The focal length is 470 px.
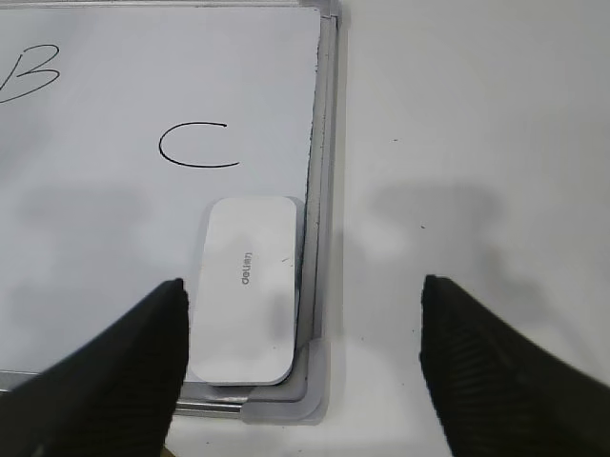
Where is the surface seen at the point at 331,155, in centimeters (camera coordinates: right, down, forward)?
(2.1, -4.8, 40.4)

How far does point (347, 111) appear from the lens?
43.3cm

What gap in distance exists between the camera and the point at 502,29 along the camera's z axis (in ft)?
1.610

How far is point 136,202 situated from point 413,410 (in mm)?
260

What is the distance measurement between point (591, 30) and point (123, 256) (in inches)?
19.73

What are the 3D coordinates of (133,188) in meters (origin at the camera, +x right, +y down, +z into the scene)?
(-0.144, -0.019, 0.391)

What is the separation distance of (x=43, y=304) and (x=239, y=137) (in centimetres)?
20.1

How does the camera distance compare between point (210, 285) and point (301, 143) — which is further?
point (301, 143)

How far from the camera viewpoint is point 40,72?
481mm

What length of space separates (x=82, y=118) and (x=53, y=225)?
11.8 centimetres

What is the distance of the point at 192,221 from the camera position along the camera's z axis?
0.371m

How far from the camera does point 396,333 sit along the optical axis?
31.8cm

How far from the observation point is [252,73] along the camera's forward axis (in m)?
0.465

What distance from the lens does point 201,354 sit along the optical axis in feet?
0.931

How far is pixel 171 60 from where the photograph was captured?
483 mm

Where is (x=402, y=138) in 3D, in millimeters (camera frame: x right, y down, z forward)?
(84, -64, 413)

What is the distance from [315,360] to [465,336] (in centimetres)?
22.2

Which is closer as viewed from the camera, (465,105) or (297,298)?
(297,298)

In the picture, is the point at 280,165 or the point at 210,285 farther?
the point at 280,165

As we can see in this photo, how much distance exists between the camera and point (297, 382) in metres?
0.294

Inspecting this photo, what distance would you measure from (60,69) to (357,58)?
304 millimetres
